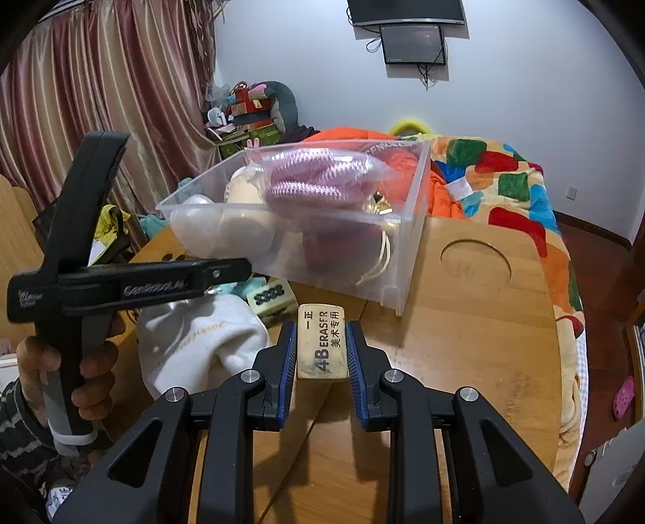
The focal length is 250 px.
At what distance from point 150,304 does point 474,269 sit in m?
0.23

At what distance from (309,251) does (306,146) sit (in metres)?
0.17

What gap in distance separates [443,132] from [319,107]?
92.1cm

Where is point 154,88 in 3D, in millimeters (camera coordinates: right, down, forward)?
(-1208, -1328, 1172)

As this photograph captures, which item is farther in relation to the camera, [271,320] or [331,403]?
[271,320]

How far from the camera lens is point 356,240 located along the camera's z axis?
0.14m

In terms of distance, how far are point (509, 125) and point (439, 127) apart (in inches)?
20.17

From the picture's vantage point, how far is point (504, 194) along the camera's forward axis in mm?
493

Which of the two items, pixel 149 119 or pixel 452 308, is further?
pixel 149 119

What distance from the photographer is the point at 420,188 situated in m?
0.14

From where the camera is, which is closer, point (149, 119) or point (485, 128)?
point (485, 128)

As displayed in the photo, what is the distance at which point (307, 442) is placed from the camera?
0.12 meters

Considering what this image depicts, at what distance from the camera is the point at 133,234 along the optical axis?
1.37 m

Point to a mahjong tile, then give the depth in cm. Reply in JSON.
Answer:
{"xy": [271, 298], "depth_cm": 17.7}

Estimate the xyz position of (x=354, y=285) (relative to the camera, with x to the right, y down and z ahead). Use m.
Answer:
(0.026, 0.012, 0.173)

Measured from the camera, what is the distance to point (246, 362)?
5.00 inches

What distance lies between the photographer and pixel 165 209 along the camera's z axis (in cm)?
21.8

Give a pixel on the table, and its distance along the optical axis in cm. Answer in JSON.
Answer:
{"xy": [464, 335], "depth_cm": 14.4}

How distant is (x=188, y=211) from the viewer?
20.4 cm

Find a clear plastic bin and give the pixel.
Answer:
[407, 250]

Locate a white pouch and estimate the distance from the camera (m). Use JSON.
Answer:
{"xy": [202, 347], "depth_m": 0.115}
